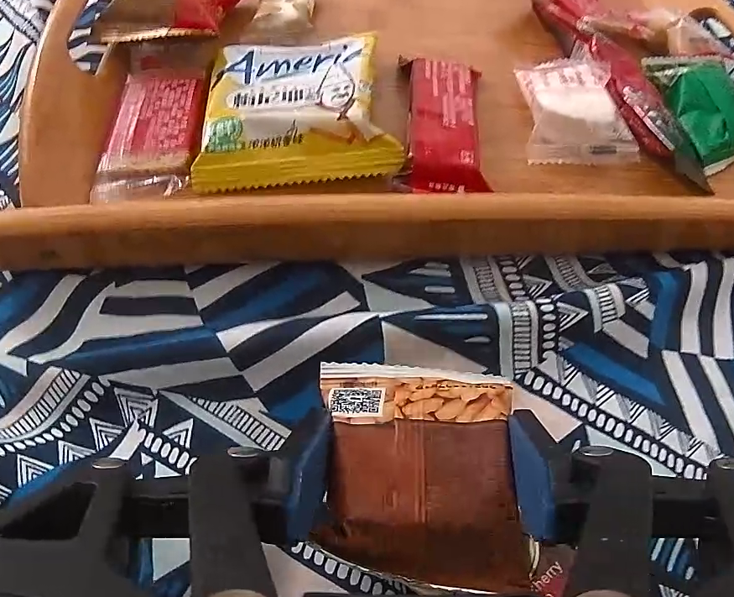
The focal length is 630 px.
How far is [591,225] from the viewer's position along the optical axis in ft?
0.68

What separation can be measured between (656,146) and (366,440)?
191 millimetres

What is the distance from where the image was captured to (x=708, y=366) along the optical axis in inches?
7.86

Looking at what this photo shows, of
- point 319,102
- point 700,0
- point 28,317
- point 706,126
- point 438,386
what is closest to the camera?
point 438,386

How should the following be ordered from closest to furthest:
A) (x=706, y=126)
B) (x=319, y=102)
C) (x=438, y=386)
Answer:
(x=438, y=386) < (x=319, y=102) < (x=706, y=126)

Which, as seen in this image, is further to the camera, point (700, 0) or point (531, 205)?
point (700, 0)

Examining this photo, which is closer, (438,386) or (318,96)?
(438,386)

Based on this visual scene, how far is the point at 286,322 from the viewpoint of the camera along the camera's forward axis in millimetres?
190

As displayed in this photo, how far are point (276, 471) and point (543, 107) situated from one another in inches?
7.66

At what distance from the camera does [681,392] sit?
7.61 inches

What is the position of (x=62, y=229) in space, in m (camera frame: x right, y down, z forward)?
(-0.099, -0.021, 0.185)

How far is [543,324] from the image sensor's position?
19.4 cm

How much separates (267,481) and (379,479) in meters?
0.03

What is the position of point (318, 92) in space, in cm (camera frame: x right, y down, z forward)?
(-1.9, -7.8, 23.0)

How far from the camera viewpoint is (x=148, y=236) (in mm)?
192

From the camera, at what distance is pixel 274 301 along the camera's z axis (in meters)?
0.20

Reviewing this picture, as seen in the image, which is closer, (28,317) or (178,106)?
(28,317)

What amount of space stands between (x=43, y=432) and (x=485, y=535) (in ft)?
0.41

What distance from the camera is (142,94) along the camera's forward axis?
9.31 inches

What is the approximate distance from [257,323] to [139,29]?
14.8 cm

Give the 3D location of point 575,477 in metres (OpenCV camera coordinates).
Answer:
(0.033, 0.029, 0.095)

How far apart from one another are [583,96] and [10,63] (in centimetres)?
27.1

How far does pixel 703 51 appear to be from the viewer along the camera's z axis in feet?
0.91
